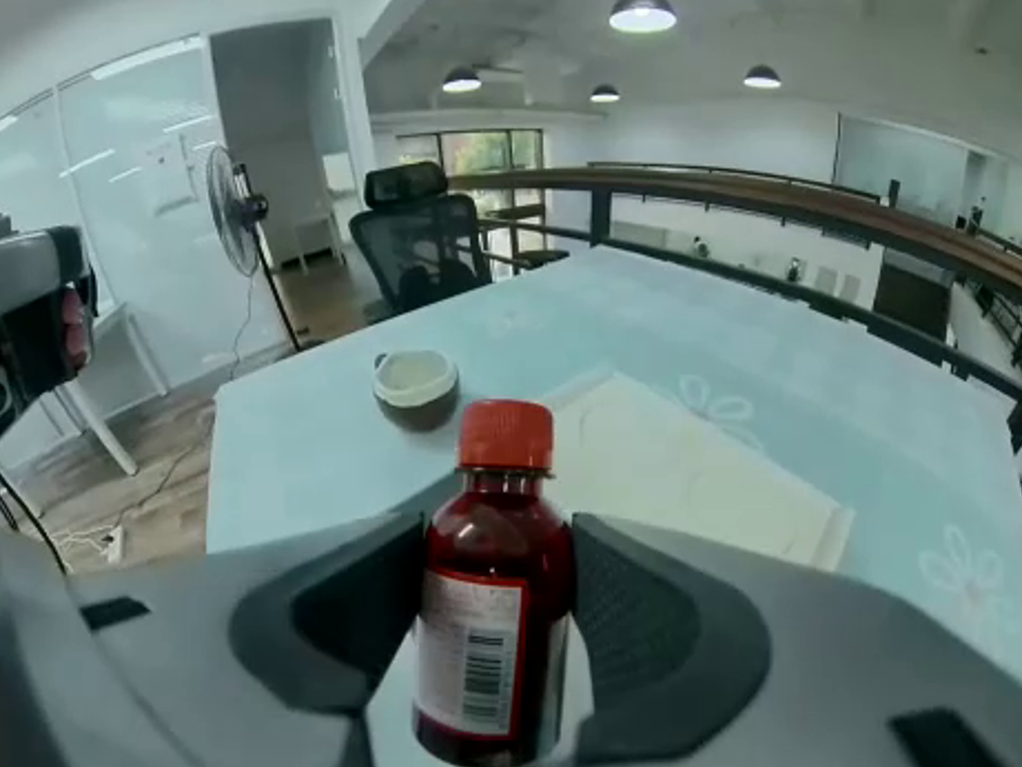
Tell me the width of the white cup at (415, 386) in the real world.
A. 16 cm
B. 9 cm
B
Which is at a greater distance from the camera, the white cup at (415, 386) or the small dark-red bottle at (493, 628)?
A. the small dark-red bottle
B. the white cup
B
